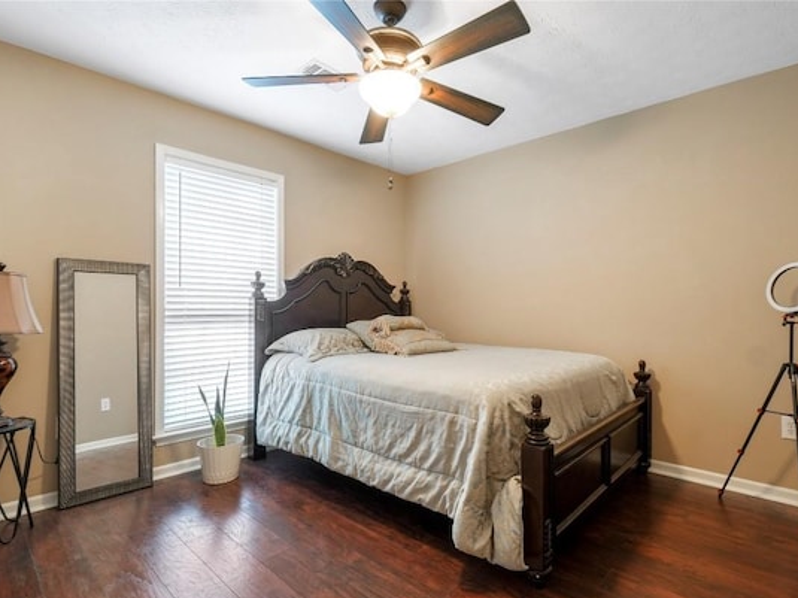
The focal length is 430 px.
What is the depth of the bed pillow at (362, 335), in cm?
359.4
